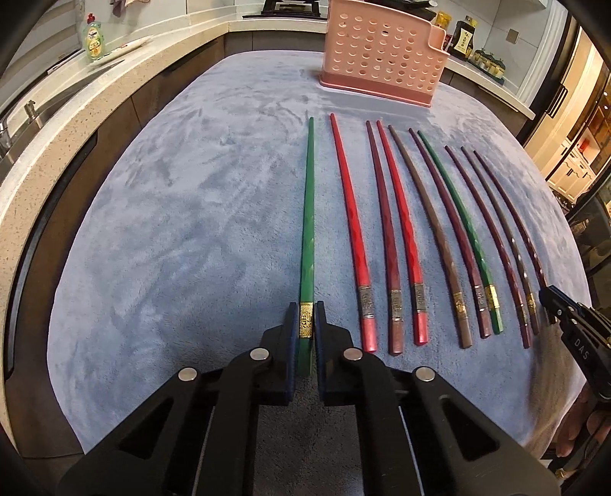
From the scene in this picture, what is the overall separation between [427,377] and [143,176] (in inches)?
9.67

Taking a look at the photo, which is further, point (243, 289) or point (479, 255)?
point (479, 255)

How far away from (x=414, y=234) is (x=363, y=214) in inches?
1.66

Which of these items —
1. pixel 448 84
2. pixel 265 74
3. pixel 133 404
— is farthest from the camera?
pixel 448 84

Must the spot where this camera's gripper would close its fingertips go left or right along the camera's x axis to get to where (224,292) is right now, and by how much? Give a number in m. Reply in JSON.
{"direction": "left", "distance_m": 0.048}

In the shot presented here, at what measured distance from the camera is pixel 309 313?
127 mm

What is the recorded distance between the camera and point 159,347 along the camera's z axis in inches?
4.32

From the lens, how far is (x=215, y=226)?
0.500 ft

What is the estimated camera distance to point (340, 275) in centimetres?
14.3

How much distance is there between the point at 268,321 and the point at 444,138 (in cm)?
29.7

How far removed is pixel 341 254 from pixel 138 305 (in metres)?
0.139

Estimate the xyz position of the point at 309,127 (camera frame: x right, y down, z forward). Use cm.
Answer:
(0.3, -12.3, 21.8)

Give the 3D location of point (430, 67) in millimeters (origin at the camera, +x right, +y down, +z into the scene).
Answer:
(184, -266, 233)

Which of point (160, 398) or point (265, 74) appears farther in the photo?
point (265, 74)

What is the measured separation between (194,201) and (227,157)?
0.054m

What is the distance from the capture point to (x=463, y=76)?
1.785 feet

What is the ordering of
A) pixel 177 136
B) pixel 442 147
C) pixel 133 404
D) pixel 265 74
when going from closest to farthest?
1. pixel 133 404
2. pixel 177 136
3. pixel 442 147
4. pixel 265 74

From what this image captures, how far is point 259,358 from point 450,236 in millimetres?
170

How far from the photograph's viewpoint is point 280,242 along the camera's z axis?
0.150 meters

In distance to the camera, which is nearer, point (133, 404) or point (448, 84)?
point (133, 404)

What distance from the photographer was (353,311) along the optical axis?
0.132 metres

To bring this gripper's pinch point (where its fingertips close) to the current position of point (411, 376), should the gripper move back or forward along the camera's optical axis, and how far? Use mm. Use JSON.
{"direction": "back", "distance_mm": 69}

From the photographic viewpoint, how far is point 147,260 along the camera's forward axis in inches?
5.33

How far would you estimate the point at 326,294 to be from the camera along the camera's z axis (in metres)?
0.136

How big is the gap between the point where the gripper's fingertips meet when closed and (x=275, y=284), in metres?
0.023

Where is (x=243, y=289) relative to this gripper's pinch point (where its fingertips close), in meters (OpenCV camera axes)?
(-0.037, -0.010, 0.003)

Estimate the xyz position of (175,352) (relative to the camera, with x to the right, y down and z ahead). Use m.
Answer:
(-0.075, 0.060, 0.110)
